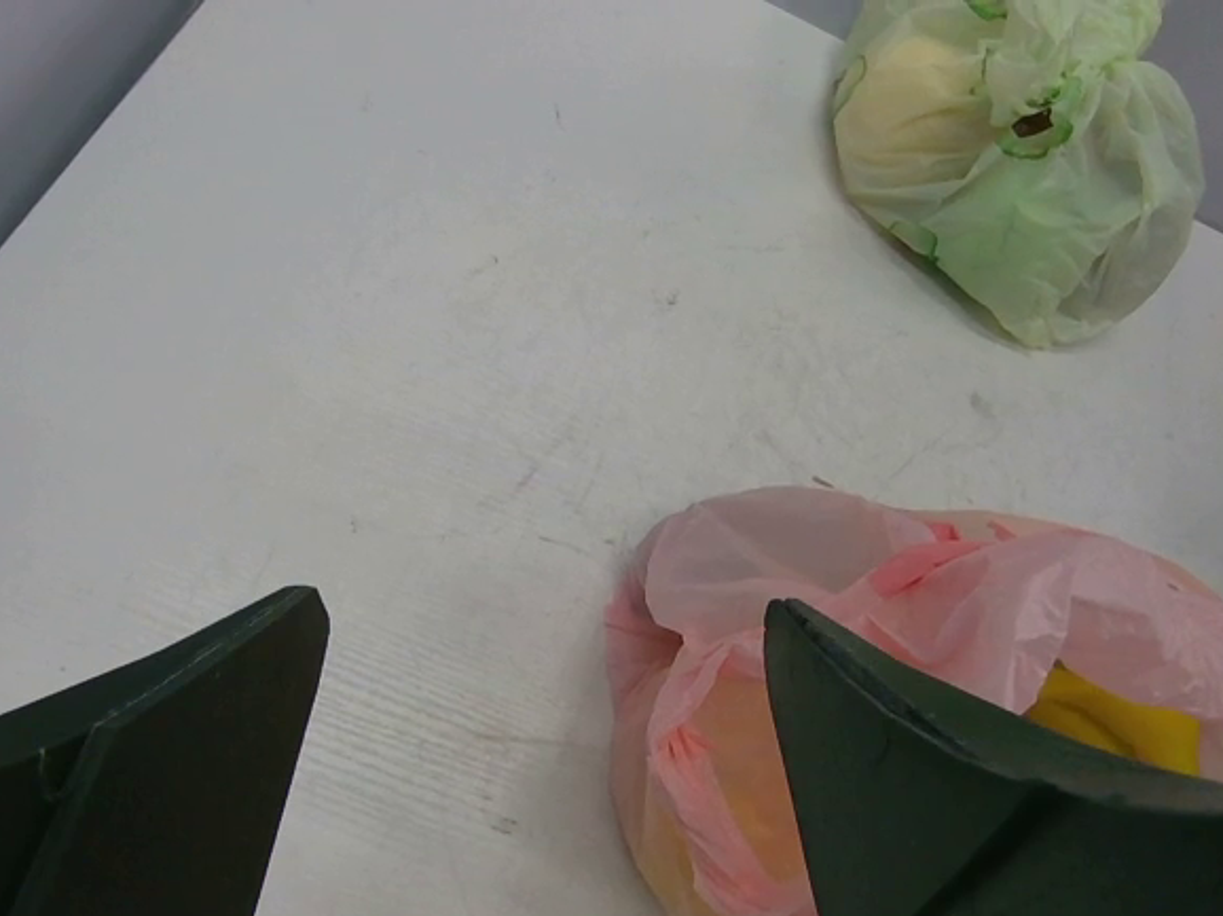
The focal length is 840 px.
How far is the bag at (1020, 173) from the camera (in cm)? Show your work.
Actual span ~ 19.9 cm
Opposite edges: (843, 173), (1202, 173)
Span in the image = 1202 - 843 = 359 px
Distance from the camera = focal length * actual span / span in the image = 840 * 19.9 / 359 = 46.6 cm
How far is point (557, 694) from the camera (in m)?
0.346
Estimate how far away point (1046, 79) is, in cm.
43.5
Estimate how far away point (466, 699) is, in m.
0.335
